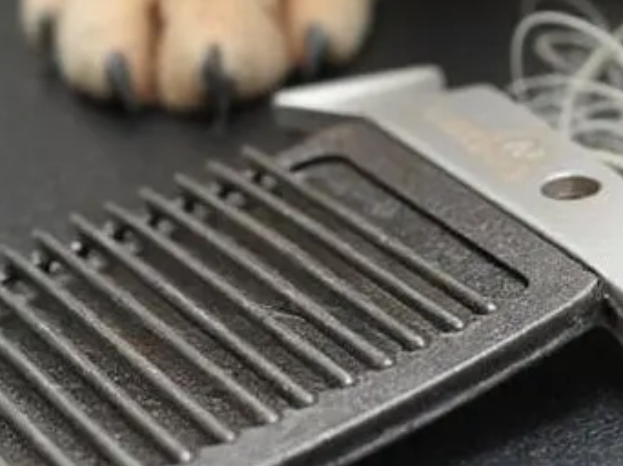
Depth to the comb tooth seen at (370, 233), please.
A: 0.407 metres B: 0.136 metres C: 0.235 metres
A
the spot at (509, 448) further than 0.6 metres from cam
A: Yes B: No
B
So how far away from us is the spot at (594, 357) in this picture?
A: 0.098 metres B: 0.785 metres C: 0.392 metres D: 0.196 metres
C
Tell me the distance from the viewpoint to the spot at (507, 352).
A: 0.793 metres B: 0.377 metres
B
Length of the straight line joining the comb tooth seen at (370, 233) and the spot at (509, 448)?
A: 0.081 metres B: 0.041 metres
B
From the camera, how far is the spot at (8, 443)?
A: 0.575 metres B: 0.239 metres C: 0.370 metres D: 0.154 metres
C
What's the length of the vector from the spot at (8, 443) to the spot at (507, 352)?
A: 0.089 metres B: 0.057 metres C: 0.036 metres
B
